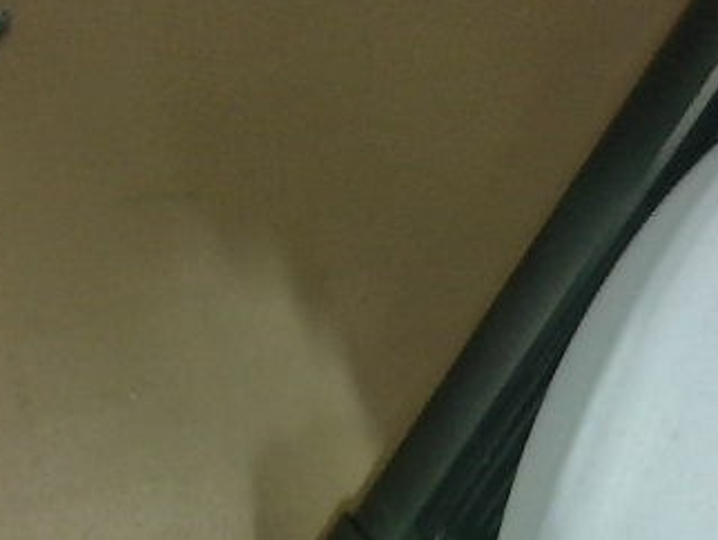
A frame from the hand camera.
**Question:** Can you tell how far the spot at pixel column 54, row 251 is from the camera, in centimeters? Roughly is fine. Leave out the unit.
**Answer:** 21

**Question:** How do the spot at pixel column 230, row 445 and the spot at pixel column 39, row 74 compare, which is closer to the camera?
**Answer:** spot at pixel column 39, row 74

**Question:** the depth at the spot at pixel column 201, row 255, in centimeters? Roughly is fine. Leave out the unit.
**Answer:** 22

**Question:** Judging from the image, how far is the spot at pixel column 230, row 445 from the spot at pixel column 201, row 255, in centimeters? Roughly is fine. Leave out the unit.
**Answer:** 5

